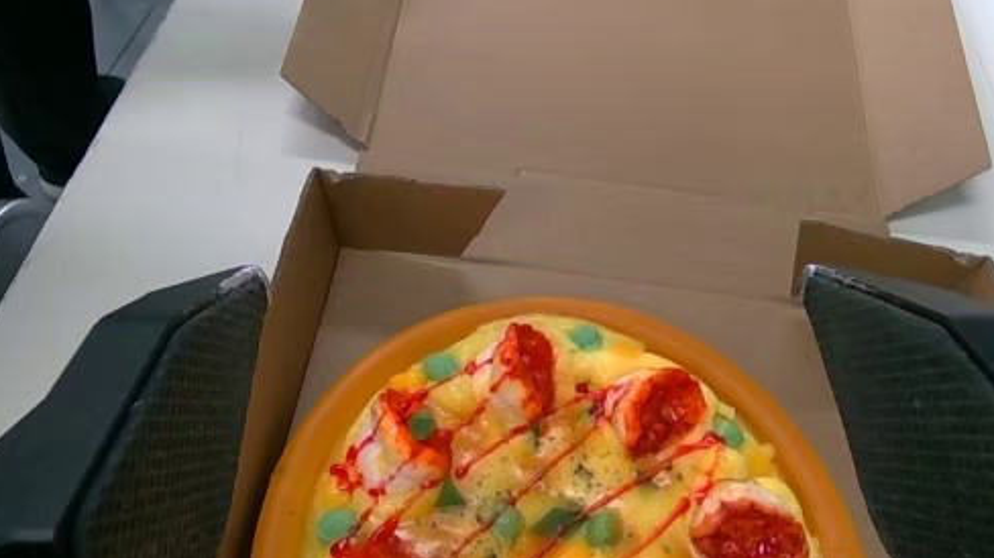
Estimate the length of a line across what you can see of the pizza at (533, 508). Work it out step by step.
Real span ~ 14.0 cm
Opposite edges: (312, 508), (801, 508)
Apparent span = 801 - 312 = 489 px
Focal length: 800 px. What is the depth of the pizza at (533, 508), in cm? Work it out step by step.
Depth = focal length * real span / apparent span = 800 * 14.0 / 489 = 22.9 cm
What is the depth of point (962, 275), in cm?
26.3
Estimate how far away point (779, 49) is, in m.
0.374
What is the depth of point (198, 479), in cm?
7.5
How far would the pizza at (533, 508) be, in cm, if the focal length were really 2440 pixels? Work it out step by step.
Depth = focal length * real span / apparent span = 2440 * 14.0 / 489 = 69.9 cm
